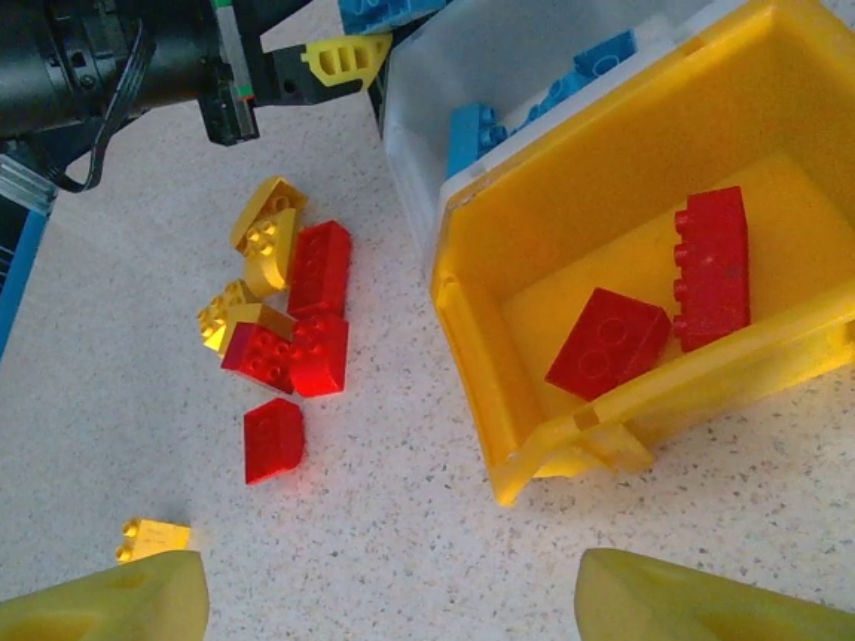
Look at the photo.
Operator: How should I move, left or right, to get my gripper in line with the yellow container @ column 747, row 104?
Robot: It's right for the yellow container @ column 747, row 104.
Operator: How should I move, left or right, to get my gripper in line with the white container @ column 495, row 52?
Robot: It's right for the white container @ column 495, row 52.
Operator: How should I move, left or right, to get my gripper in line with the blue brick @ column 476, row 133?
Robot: It's right for the blue brick @ column 476, row 133.
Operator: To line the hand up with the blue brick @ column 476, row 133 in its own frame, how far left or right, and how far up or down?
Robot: Aligning the claw with the blue brick @ column 476, row 133 in the gripper's own frame takes 5.0 cm right and 4.4 cm up.
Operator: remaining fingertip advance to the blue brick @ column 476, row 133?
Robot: The blue brick @ column 476, row 133: 27.5 cm.
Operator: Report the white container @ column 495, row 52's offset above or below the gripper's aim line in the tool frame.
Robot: Looks like 8.5 cm up.
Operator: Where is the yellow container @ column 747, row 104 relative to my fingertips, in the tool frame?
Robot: Go 14.3 cm right, 6.3 cm up and 18.4 cm forward.
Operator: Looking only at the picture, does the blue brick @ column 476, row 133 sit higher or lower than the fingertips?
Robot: The blue brick @ column 476, row 133 is higher in the picture.
